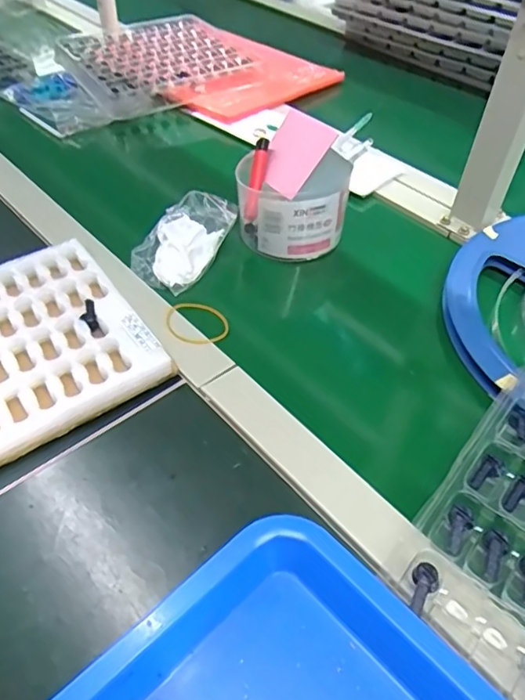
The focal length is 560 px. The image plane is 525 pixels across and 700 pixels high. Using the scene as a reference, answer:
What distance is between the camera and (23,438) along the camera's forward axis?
0.39 meters

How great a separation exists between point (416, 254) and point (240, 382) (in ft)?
1.19

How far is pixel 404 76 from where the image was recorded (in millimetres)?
963

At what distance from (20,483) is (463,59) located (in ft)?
2.96

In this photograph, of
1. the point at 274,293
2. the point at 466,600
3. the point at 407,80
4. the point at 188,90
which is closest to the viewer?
the point at 466,600

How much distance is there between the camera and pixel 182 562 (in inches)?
13.89

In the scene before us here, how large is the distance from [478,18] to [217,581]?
0.90m

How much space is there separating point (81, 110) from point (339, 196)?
1.339 ft

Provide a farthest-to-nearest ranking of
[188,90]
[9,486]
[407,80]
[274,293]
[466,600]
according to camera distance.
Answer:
[407,80] > [188,90] > [274,293] > [9,486] > [466,600]

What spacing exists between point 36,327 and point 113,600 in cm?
22.6

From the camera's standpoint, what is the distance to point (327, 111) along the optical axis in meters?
0.89

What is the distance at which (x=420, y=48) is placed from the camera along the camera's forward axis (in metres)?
0.91

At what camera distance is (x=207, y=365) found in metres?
0.46

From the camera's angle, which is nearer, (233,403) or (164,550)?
(164,550)

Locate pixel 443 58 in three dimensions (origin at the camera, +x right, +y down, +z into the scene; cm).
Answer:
(29.4, -47.4, 90.3)

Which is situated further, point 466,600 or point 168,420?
point 168,420

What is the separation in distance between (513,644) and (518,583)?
33 mm

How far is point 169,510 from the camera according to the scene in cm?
37.4

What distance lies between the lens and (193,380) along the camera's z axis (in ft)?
1.48

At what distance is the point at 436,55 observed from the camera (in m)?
0.91

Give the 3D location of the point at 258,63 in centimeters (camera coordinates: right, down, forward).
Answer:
(-0.5, -42.2, 81.6)

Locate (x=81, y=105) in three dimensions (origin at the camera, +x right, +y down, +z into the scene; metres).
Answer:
(-0.246, -0.334, 0.757)

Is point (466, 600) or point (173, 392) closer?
point (466, 600)
